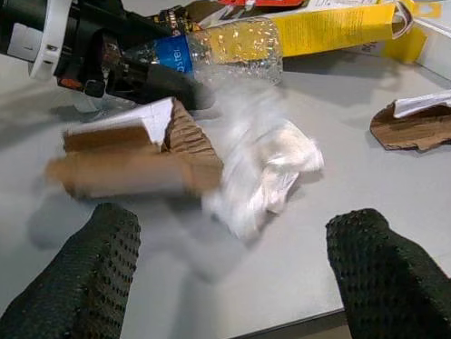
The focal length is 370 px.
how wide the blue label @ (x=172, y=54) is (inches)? 0.8 in
